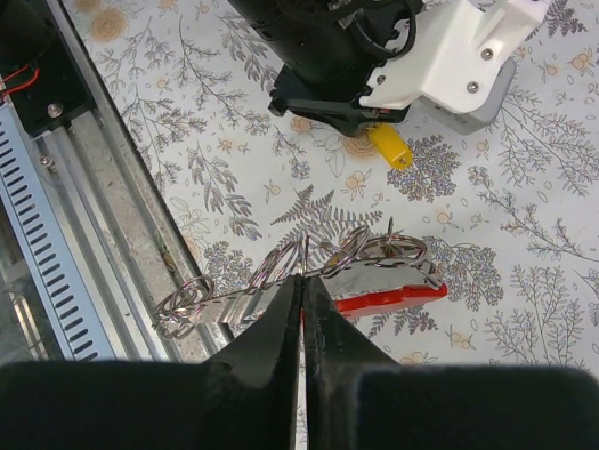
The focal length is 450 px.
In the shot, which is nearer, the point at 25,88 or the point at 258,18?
the point at 258,18

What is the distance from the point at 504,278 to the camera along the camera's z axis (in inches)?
13.80

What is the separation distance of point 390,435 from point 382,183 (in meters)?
0.360

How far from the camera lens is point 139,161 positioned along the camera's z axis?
0.416 meters

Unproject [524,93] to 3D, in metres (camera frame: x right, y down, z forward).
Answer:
(0.197, -0.116, 0.386)

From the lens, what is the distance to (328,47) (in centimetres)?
25.6

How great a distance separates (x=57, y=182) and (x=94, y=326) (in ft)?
0.465

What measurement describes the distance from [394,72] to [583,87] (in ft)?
0.772

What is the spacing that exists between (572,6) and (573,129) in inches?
4.88

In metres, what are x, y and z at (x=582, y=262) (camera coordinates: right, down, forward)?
(0.223, 0.029, 0.346)

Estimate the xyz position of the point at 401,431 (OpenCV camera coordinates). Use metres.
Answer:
(0.007, 0.014, 0.031)

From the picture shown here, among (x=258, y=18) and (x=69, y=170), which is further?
(x=69, y=170)

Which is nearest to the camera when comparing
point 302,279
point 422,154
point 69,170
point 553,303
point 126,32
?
point 302,279

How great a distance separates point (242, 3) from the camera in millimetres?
229

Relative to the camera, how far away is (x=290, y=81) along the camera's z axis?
30.7 centimetres

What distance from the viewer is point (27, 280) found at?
399mm

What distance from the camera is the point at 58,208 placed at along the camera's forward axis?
1.352ft

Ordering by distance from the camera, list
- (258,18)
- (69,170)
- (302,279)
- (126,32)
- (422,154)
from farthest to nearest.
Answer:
(126,32) → (69,170) → (422,154) → (258,18) → (302,279)

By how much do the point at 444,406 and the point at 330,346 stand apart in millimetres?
56

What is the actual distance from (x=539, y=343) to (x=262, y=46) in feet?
1.160

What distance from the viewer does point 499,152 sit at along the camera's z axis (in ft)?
1.233

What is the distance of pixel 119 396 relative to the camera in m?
0.033

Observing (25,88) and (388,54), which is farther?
(25,88)
